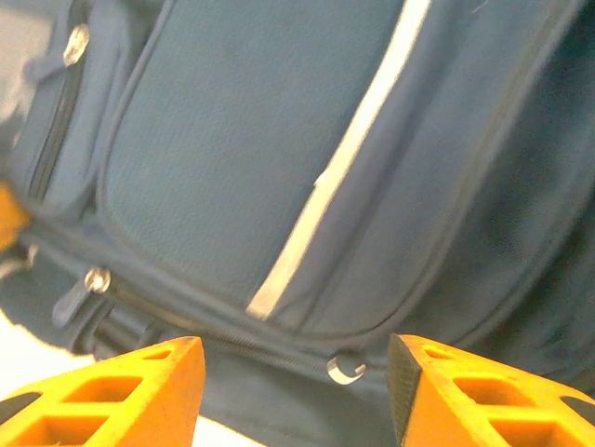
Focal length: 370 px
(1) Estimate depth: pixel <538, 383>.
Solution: Somewhere near 6.7 centimeters.
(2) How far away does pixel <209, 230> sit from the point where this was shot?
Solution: Maybe 15.7 centimeters.
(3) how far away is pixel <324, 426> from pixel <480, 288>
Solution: Around 8.7 centimeters.
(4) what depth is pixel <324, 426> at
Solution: It's 15.6 centimeters away.
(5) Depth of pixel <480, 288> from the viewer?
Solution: Somewhere near 13.4 centimeters.
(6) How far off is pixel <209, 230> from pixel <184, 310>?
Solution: Around 4.3 centimeters.
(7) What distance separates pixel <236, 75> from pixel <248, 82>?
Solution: ~0.7 centimeters
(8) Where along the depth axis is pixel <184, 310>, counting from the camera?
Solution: 17.0 centimeters from the camera.
